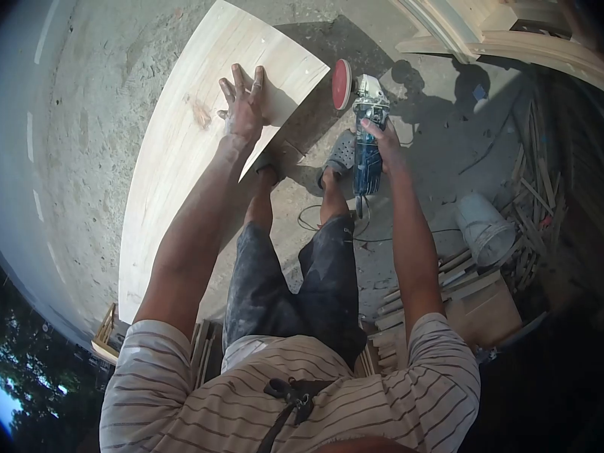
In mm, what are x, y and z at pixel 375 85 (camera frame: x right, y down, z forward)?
(150, -283, 388)

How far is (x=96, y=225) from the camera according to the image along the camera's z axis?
4.379ft

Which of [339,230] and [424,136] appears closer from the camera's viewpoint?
[339,230]

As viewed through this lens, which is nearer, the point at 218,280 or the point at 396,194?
the point at 396,194

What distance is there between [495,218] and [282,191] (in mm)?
1154

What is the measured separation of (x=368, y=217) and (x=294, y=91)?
3.042 feet

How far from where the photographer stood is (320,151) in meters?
0.98

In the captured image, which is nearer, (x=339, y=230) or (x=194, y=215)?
(x=194, y=215)

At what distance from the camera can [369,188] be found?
1.582 ft

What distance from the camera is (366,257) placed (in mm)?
1499

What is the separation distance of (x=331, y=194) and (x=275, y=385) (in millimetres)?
681

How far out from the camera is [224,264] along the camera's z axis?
152.0 centimetres

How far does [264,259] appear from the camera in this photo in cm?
67.0

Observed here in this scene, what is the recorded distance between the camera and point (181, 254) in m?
0.26

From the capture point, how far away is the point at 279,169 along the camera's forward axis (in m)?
1.06

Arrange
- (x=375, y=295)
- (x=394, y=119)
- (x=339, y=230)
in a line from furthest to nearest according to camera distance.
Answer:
(x=375, y=295) → (x=394, y=119) → (x=339, y=230)

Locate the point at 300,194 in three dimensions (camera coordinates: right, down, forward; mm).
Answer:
(-9, -156, 1120)

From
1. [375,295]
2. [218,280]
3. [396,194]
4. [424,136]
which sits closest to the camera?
[396,194]

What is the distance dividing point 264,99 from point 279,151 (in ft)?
1.90

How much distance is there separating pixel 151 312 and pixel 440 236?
5.158 ft

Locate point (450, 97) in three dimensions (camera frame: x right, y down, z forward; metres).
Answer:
(0.678, -0.576, 0.762)

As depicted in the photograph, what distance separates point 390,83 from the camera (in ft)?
2.50

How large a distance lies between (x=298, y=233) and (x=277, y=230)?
12.7 centimetres
